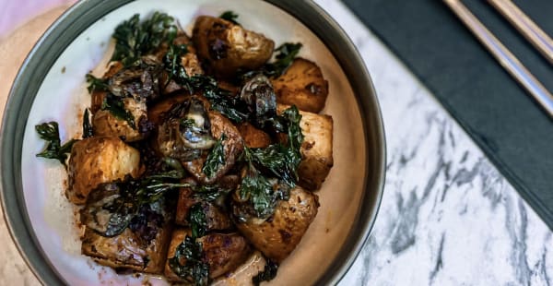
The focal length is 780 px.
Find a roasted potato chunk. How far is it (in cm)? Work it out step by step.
Pixel: (133, 243)
Edge pixels: (84, 254), (170, 232)
Size in the image = sqrt((170 - 84)^2 + (254 - 232)^2) = 89 px
Physical size: about 4.0 cm
Depth = focal length * physical size / size in the image = 780 * 4.0 / 89 = 35.1 cm
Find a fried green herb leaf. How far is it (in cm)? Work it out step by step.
Pixel: (204, 87)
Edge pixels: (165, 55), (246, 119)
Size in the image = sqrt((246 - 165)^2 + (119 - 55)^2) = 103 px
Physical size: about 4.8 cm
Depth = focal length * physical size / size in the image = 780 * 4.8 / 103 = 36.3 cm
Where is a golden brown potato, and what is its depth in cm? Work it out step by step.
Pixel: (213, 252)
Edge pixels: (167, 256), (251, 249)
Size in the image = sqrt((251 - 167)^2 + (256 - 249)^2) = 84 px
Physical size: about 3.7 cm
Depth = focal length * physical size / size in the image = 780 * 3.7 / 84 = 34.4 cm
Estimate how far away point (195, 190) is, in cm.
34.3
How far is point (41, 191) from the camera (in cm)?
35.5
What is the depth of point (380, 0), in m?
0.426
